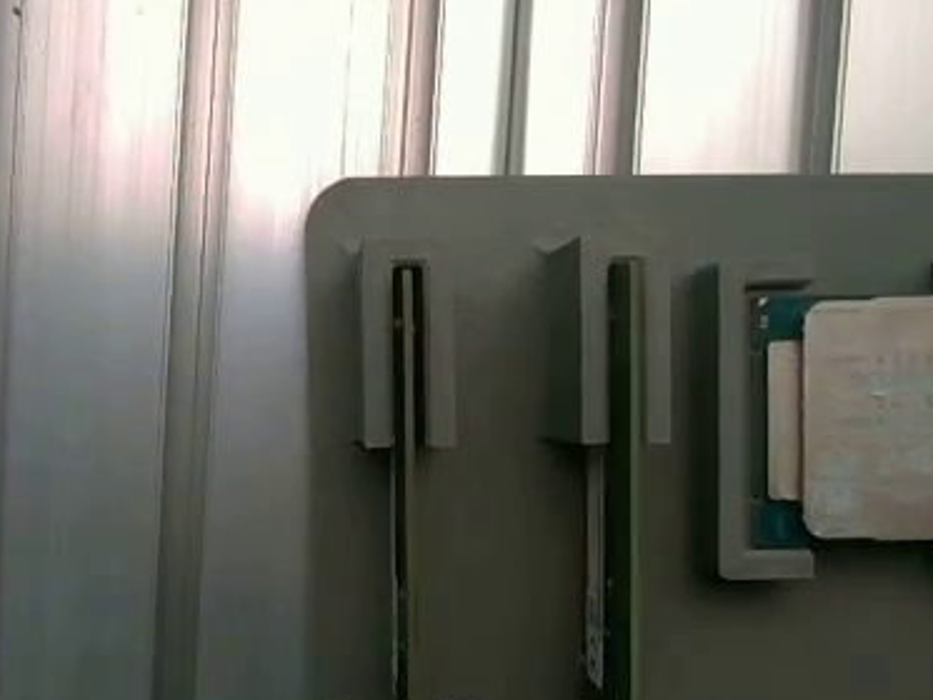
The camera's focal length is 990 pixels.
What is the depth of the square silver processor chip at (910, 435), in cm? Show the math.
Physical size ≈ 4.3 cm
Opposite edges: (910, 298), (910, 538)
Apparent size = 538 − 298 = 240 px
Distance from the camera = focal length × physical size / apparent size = 990 × 4.3 / 240 = 17.7 cm
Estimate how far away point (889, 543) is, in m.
0.19
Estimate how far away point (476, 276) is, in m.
0.19
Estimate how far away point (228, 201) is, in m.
0.19
